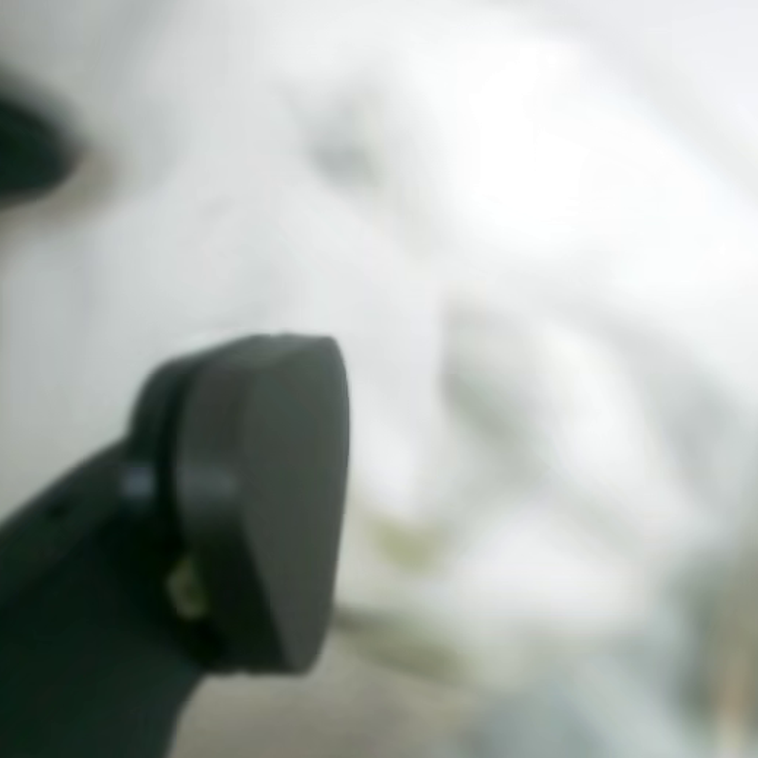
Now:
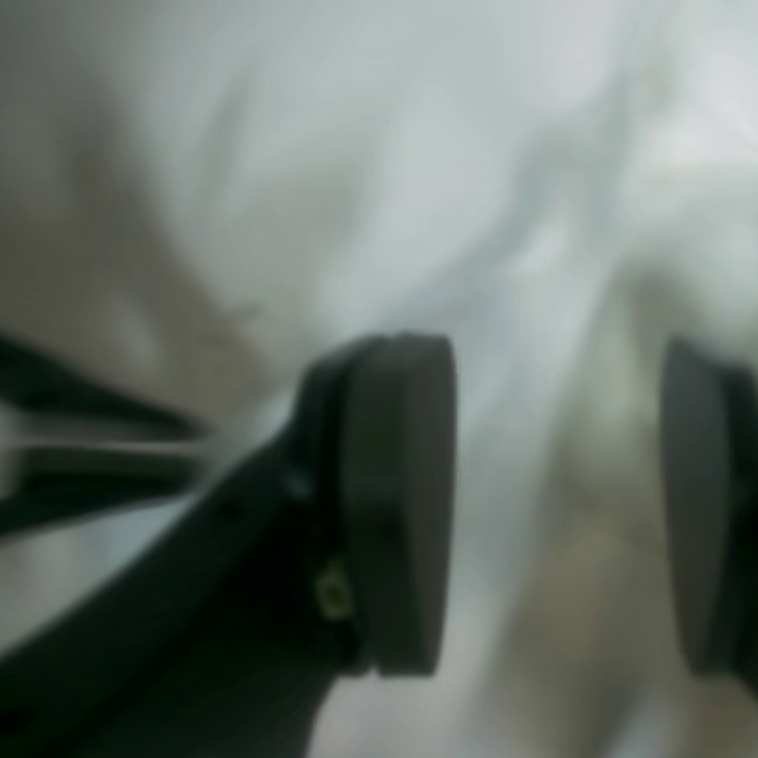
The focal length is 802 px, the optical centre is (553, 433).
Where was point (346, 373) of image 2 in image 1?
on the gripper
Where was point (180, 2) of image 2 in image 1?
out of view
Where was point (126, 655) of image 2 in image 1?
on the gripper
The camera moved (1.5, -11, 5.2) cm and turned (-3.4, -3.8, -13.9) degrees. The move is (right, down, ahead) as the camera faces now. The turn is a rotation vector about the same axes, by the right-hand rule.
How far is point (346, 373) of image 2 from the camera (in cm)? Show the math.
In image 1: it moves with the camera, so can't triangulate
Estimated depth ≈ 9.3 cm
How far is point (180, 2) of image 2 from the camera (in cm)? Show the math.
In image 1: out of view, so can't triangulate
Estimated depth ≈ 36.5 cm
